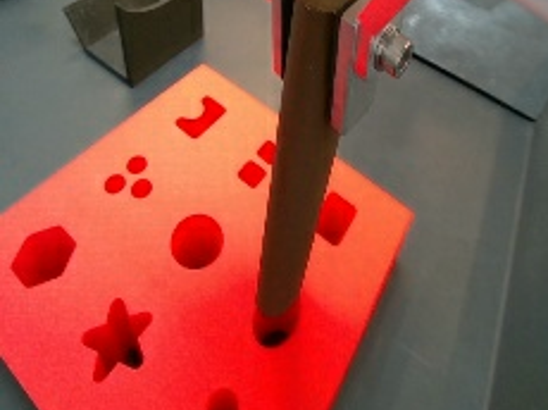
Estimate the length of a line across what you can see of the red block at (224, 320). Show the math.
Real size ~ 22.7 cm
Opposite edges: (39, 189), (332, 397)
Apparent size = sqrt((332 - 39)**2 + (397 - 189)**2) = 359 px
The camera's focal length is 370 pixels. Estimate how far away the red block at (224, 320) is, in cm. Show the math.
Distance = focal length * real size / apparent size = 370 * 22.7 / 359 = 23.4 cm
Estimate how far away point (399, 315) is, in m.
0.300
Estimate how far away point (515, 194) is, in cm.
39.6
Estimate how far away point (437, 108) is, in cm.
46.5
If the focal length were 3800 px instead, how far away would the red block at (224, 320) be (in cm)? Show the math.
Distance = focal length * real size / apparent size = 3800 * 22.7 / 359 = 240.3 cm
